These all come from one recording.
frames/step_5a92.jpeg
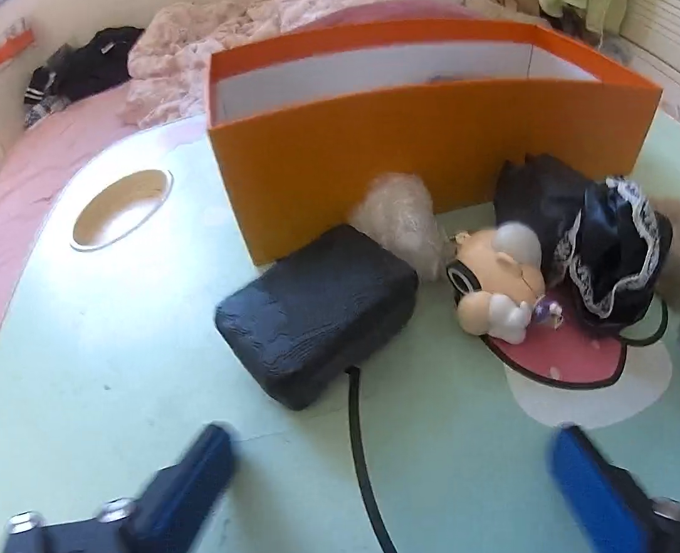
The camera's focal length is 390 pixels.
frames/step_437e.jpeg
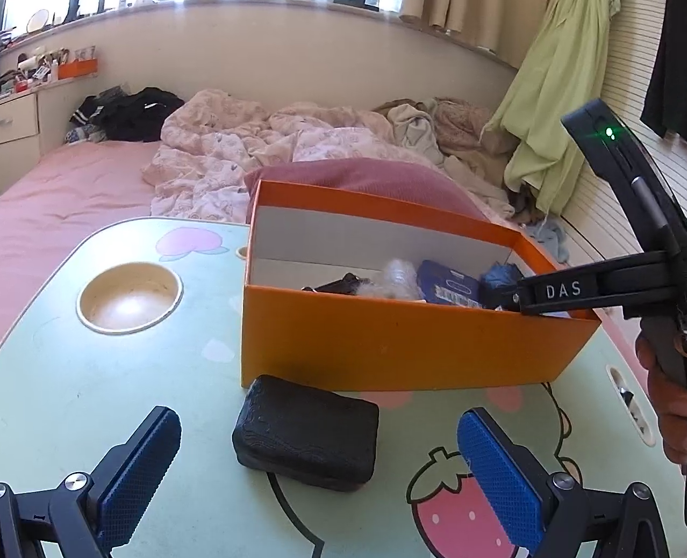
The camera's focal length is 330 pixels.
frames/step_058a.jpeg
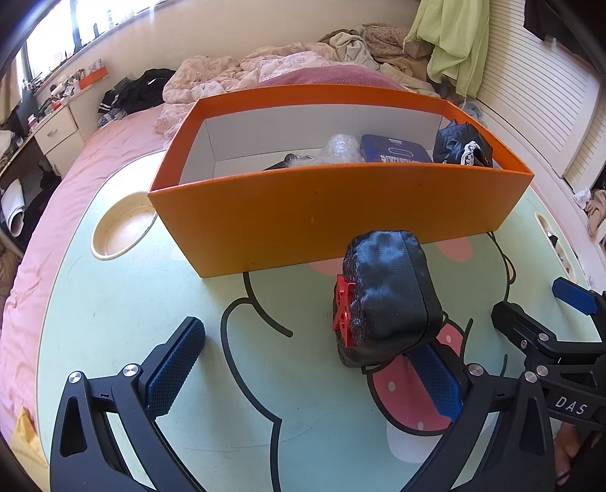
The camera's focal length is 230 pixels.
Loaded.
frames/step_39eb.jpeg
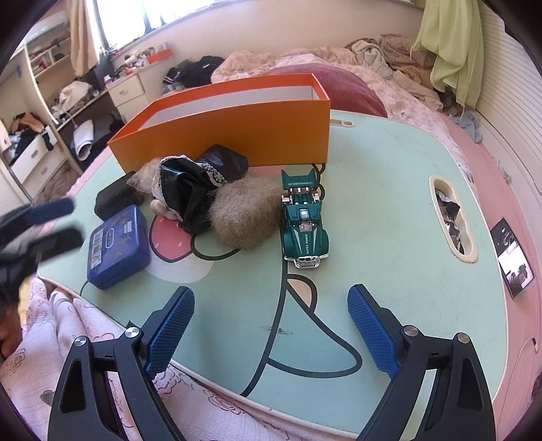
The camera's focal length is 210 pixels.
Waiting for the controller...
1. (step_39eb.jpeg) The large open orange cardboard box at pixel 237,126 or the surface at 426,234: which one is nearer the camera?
The surface at 426,234.
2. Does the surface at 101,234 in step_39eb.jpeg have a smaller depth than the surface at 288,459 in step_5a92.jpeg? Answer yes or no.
No.
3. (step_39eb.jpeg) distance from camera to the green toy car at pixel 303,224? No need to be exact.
13 centimetres.
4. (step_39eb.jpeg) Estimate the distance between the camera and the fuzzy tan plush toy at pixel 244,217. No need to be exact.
14 centimetres.
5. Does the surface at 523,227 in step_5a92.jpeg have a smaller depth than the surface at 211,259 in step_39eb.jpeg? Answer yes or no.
Yes.
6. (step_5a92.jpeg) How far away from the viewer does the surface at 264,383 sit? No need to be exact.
11 centimetres.
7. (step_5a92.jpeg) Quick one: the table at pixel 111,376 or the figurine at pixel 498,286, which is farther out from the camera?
The table.
